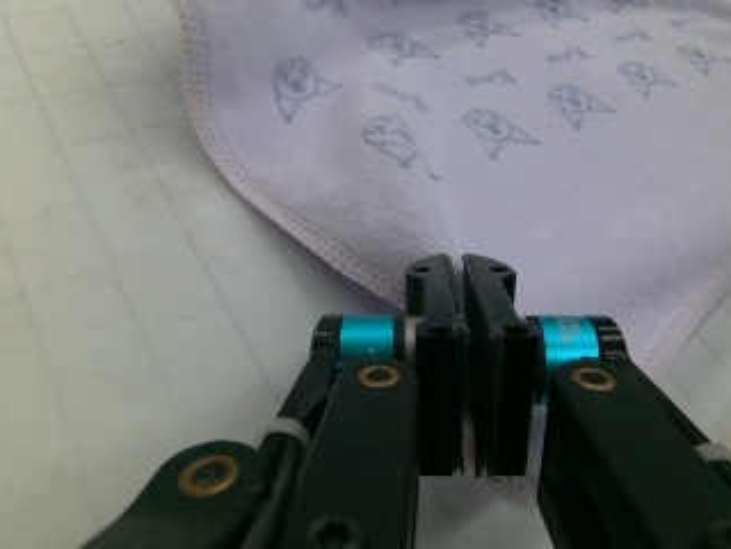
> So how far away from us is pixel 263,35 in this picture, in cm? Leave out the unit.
17.2
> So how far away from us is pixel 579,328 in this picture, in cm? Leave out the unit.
8.1
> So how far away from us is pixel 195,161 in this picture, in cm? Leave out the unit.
15.7
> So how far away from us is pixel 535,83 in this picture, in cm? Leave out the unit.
20.9
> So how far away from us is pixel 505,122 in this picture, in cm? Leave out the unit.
19.1
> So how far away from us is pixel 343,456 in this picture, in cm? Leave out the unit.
5.6
